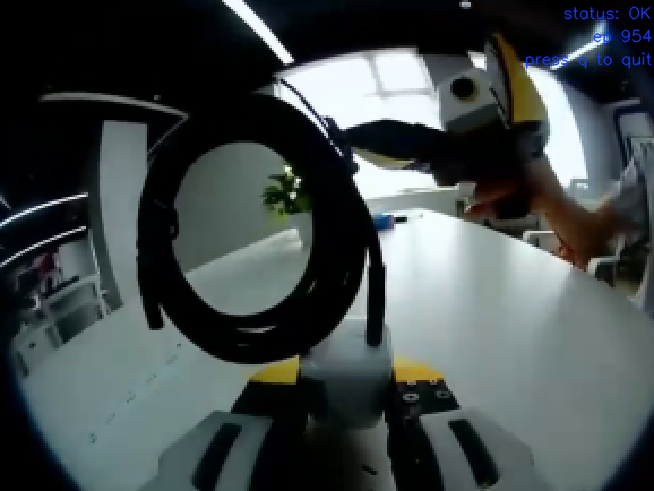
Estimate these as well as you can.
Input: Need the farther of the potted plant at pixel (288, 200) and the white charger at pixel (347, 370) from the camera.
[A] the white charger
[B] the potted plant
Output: [B] the potted plant
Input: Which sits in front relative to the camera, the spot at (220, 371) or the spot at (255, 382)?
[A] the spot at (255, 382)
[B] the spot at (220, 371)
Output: [A] the spot at (255, 382)
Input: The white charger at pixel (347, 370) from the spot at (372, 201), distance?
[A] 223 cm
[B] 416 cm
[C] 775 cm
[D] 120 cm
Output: [A] 223 cm
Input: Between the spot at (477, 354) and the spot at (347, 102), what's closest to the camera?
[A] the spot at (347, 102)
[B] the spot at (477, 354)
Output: [B] the spot at (477, 354)
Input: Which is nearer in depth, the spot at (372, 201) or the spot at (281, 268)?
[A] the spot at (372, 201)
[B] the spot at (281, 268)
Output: [B] the spot at (281, 268)
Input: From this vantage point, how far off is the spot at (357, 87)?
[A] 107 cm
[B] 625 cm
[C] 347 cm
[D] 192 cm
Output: [D] 192 cm
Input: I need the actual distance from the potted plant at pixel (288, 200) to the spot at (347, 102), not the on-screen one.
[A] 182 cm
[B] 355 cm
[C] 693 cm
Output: [A] 182 cm
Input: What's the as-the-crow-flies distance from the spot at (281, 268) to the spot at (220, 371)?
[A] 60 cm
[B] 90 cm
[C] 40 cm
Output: [C] 40 cm
